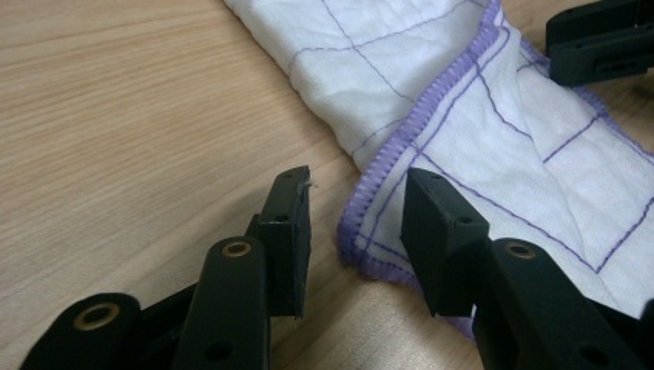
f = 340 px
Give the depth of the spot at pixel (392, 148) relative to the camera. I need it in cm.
11.0

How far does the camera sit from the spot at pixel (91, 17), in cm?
13.4

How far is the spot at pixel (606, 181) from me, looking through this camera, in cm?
15.8

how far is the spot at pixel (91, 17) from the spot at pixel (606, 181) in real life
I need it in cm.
23.9

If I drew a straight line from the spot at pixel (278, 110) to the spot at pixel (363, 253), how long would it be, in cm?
6.6

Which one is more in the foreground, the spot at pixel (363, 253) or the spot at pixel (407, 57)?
spot at pixel (363, 253)

